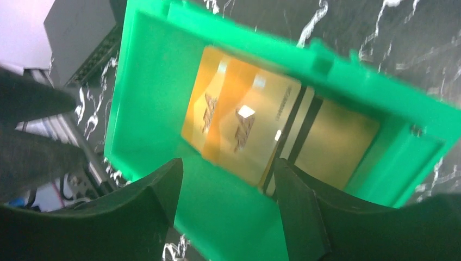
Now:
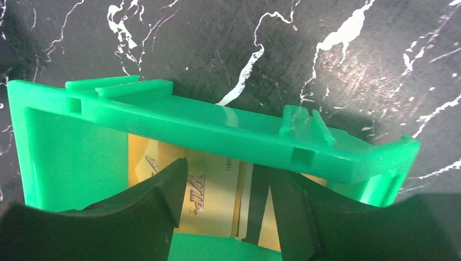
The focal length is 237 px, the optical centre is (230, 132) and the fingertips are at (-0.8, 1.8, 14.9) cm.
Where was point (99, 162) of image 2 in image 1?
[169, 88]
